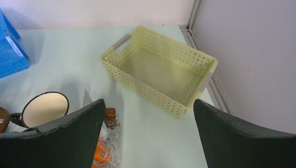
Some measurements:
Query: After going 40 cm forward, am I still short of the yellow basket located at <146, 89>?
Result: no
